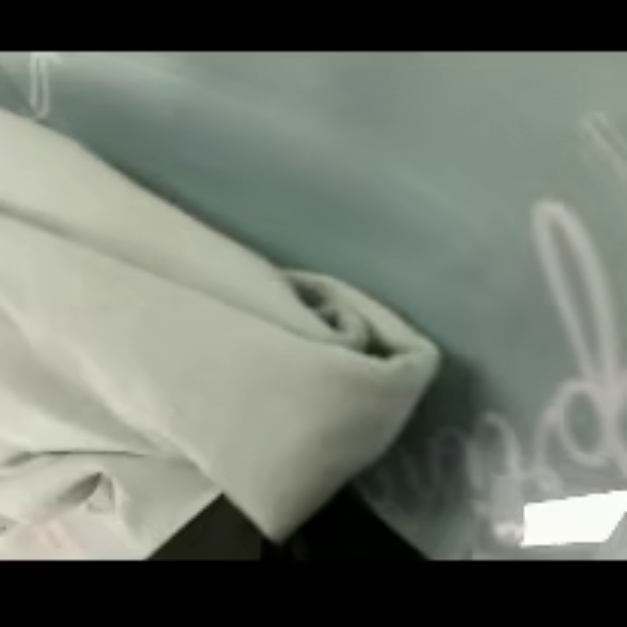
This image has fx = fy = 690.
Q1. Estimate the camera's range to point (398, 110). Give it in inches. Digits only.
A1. 4.5

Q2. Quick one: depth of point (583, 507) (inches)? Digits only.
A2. 5.1

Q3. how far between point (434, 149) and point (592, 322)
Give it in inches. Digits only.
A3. 1.4

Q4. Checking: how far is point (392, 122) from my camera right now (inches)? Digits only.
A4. 4.5

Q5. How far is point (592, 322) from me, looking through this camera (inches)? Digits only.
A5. 4.3

